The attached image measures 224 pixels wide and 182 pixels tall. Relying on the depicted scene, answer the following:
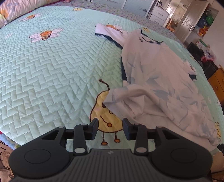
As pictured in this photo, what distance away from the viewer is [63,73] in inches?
8.87

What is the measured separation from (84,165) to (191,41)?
3.063m

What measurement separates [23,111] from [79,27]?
1.425 ft

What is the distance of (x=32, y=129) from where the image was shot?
135mm

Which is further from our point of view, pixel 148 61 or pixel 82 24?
pixel 82 24

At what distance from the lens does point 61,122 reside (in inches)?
6.42

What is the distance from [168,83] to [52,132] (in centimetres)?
34.8

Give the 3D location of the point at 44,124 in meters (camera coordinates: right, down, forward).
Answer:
(-0.114, 0.050, 0.149)

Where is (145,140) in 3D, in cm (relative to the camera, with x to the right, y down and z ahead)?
(2.7, 3.5, 7.2)

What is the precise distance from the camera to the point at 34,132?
0.440 feet

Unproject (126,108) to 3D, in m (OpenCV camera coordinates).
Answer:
(0.032, 0.025, 0.197)

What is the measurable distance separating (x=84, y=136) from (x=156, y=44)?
1.975 feet

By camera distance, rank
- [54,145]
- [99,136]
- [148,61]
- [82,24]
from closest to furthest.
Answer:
[54,145] < [99,136] < [148,61] < [82,24]

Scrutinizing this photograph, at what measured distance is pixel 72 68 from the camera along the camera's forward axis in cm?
24.3

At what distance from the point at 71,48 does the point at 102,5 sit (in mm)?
1168

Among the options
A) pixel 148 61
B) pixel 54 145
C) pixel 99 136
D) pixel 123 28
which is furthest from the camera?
pixel 123 28

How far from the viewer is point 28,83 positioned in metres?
0.184

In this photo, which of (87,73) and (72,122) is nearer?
(72,122)

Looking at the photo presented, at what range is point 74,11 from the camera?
550 millimetres

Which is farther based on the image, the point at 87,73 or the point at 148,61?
the point at 148,61

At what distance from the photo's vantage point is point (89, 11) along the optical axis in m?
0.621

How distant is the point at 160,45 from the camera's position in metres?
0.522

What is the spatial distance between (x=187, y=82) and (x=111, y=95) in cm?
37.8
